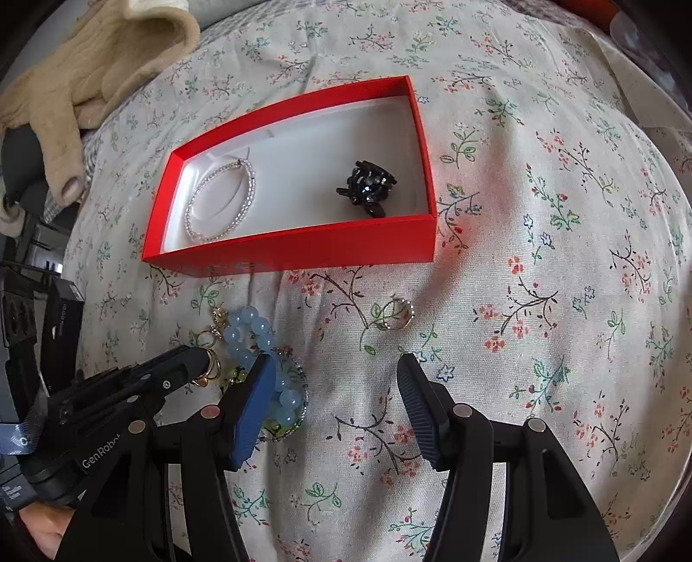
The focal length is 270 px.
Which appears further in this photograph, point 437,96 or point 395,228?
point 437,96

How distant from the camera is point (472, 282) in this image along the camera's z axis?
0.429 ft

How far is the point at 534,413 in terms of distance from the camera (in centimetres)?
11.1

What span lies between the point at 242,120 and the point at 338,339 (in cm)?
15.2

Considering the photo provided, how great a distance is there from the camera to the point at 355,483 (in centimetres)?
12.3

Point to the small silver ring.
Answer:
[398, 316]

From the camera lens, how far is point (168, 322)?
19.1 cm

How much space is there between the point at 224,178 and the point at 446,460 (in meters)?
0.197

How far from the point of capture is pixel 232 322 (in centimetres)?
17.3

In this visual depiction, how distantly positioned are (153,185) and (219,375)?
0.238 m

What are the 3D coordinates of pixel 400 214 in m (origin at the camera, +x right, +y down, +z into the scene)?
(0.026, -0.033, 0.108)

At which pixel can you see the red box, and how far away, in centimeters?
(303, 253), 13.5 centimeters

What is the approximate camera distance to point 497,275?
128 mm

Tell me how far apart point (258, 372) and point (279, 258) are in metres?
0.067

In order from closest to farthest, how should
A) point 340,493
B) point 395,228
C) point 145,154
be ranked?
point 395,228
point 340,493
point 145,154

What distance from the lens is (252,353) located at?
0.166m

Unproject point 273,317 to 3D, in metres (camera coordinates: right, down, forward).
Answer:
(-0.042, 0.016, 0.168)

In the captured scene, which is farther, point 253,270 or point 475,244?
point 253,270

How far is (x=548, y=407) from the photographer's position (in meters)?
0.109
